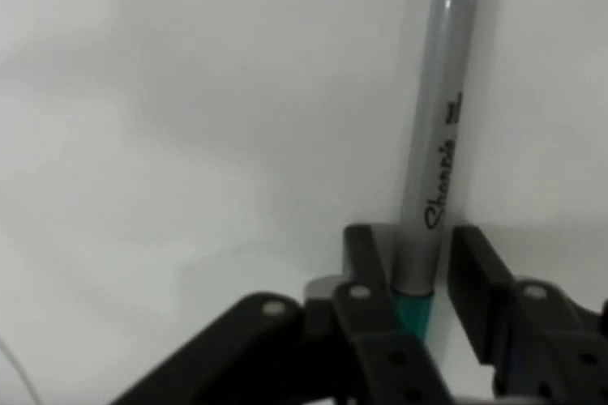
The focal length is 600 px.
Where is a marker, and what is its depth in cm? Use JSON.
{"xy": [445, 62], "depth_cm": 14.5}
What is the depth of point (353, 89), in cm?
15.3
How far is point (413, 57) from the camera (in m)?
0.150
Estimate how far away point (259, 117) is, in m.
0.156
